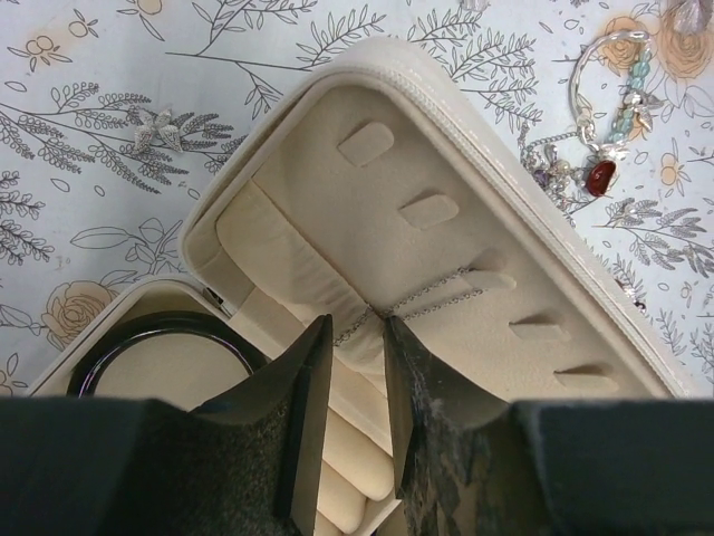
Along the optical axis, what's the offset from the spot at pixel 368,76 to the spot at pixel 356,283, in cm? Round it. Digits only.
5

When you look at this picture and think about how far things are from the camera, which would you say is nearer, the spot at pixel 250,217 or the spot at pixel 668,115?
spot at pixel 250,217

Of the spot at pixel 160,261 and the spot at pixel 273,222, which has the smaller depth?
spot at pixel 273,222

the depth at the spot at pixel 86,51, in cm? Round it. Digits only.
16

